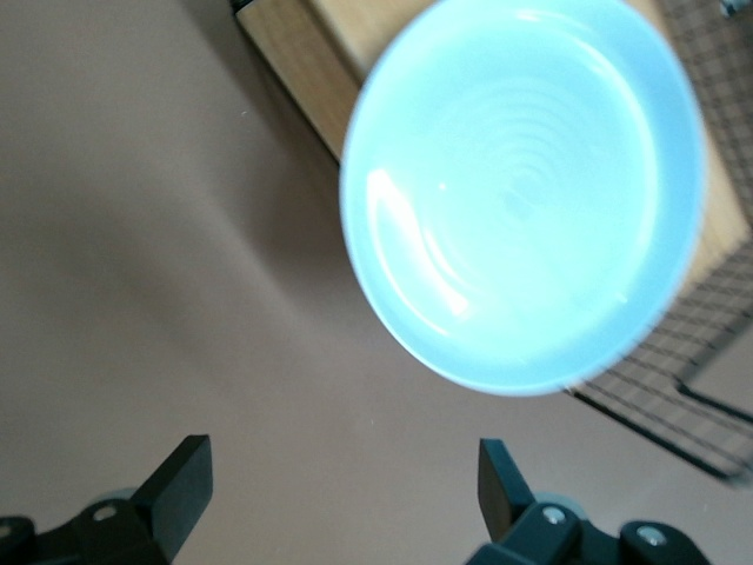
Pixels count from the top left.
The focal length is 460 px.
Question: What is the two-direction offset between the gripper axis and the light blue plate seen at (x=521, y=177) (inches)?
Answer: 3.1 in right and 4.1 in up

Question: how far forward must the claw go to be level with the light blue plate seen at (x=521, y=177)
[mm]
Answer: 65 mm

